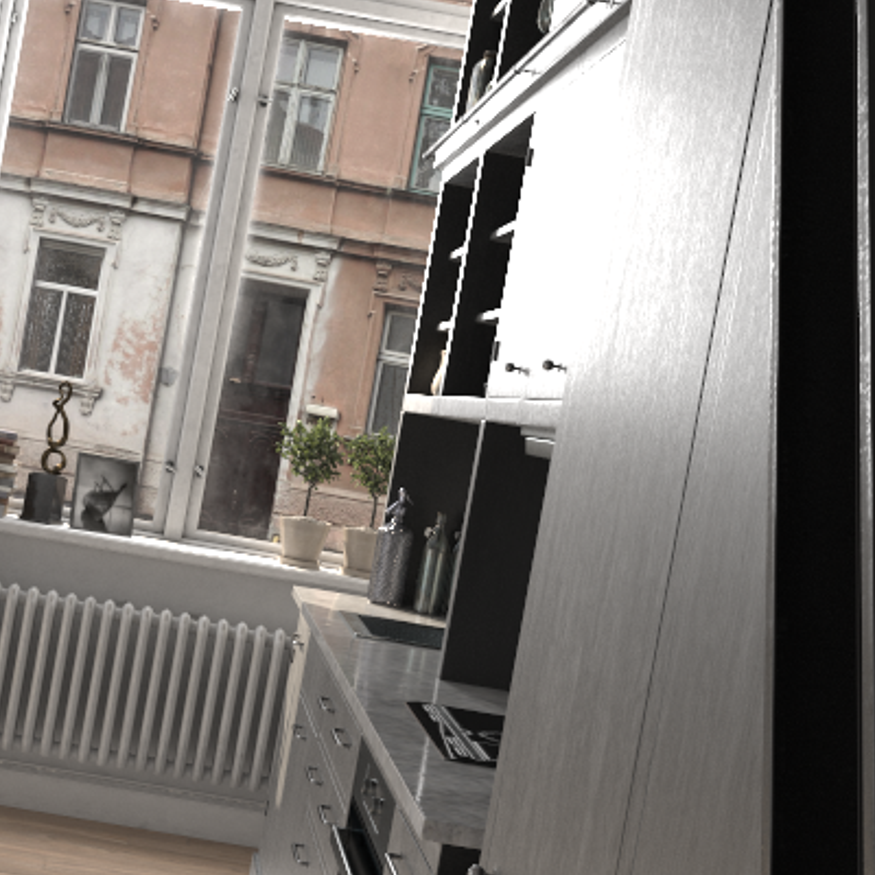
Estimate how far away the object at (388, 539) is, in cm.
580.1
